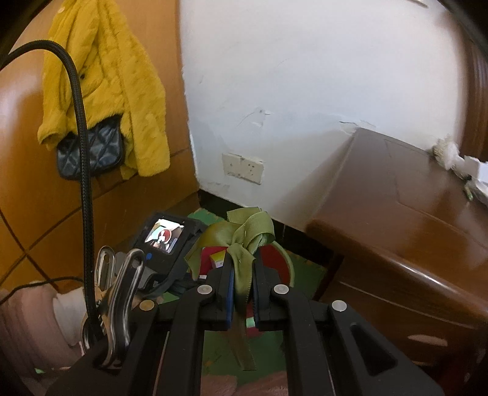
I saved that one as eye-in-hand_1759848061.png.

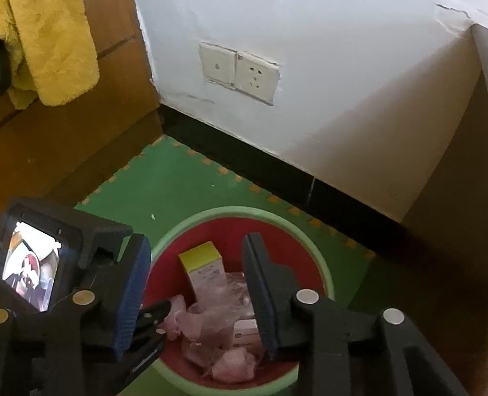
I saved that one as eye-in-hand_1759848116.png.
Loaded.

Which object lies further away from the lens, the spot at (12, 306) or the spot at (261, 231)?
the spot at (261, 231)
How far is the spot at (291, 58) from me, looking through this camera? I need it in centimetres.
43.3 cm
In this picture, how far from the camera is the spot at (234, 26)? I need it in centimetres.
44.5 cm
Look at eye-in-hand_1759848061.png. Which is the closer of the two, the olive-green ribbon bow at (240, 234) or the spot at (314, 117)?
the olive-green ribbon bow at (240, 234)
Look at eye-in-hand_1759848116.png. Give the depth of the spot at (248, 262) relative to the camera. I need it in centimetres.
10.7 cm
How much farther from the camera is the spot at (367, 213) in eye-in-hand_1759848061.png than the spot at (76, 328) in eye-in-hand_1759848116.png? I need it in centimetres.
5.6 cm
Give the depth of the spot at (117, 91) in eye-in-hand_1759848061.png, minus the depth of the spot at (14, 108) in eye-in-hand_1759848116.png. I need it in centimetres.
-7.3 cm
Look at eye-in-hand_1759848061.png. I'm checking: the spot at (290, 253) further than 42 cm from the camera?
yes
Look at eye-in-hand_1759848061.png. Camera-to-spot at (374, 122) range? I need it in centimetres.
33.7 cm
